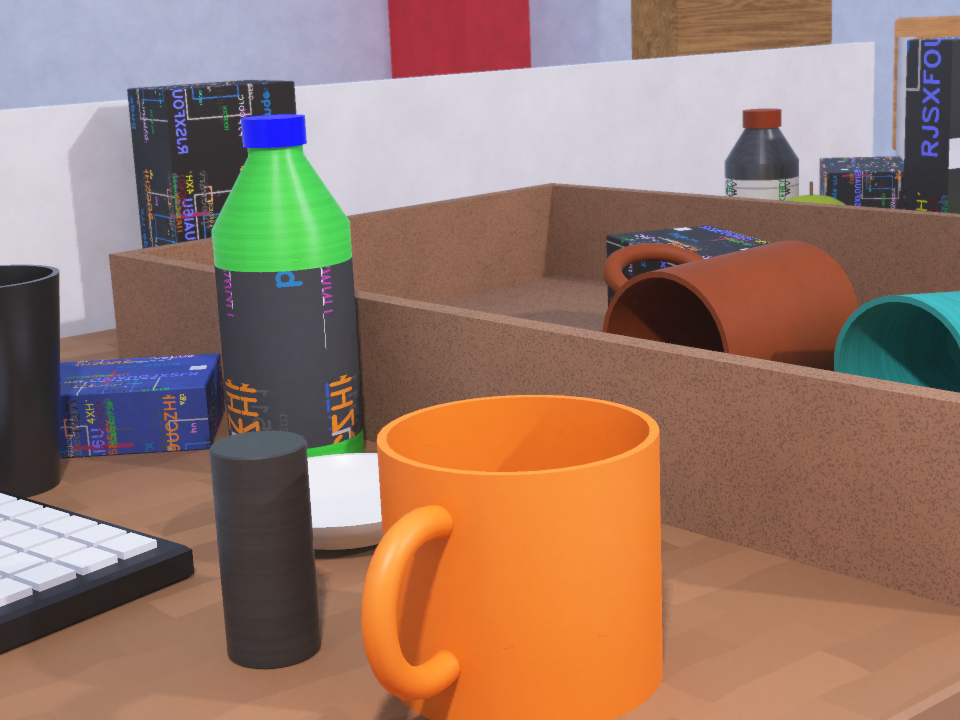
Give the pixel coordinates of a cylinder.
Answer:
[266,548]

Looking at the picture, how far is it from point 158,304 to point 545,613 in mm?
510

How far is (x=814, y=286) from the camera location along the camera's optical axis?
0.759 m

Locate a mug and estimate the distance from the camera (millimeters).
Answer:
[518, 560], 434 millimeters

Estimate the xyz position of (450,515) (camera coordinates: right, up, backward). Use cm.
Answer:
(-0.9, -4.6, -43.6)

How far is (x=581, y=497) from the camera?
433 millimetres

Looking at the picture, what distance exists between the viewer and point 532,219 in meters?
1.158

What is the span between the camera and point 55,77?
3847 millimetres

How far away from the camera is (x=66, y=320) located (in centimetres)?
105.6

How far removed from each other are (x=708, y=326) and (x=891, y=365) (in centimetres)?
11.4

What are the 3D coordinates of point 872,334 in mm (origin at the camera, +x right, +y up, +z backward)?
(193, 13, -726)

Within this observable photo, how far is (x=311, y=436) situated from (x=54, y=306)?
134mm

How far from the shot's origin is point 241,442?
1.638ft

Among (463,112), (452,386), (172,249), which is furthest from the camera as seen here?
(463,112)

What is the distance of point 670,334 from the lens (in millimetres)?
795

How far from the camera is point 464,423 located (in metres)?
0.510

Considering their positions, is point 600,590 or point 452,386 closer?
point 600,590

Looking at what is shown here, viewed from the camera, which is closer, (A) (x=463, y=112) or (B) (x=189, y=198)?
(B) (x=189, y=198)

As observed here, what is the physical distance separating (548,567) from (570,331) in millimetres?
225
